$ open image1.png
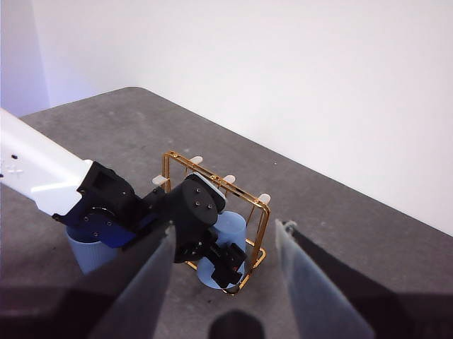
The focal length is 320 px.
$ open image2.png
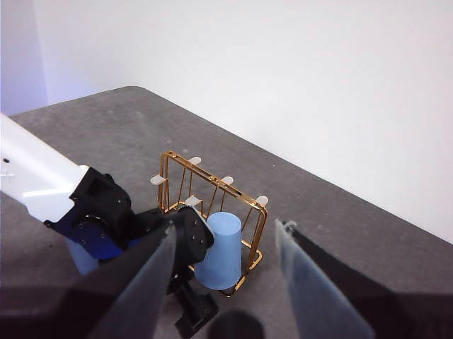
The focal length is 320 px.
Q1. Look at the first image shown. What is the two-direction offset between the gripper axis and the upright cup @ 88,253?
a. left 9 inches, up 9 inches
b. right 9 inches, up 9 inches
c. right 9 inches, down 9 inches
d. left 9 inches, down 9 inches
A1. d. left 9 inches, down 9 inches

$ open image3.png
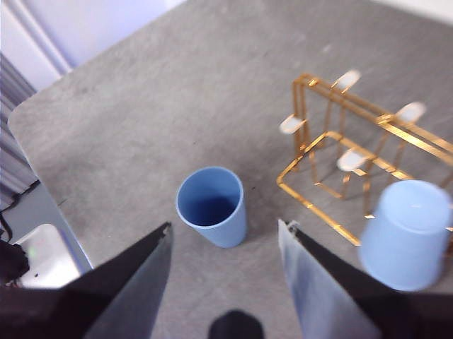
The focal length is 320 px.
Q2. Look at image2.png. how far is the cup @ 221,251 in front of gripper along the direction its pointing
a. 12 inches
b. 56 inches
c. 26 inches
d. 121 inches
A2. a. 12 inches

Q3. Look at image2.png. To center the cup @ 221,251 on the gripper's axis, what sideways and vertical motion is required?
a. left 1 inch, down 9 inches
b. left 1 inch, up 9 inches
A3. a. left 1 inch, down 9 inches

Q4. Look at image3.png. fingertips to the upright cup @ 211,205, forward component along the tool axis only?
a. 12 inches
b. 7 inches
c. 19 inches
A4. a. 12 inches

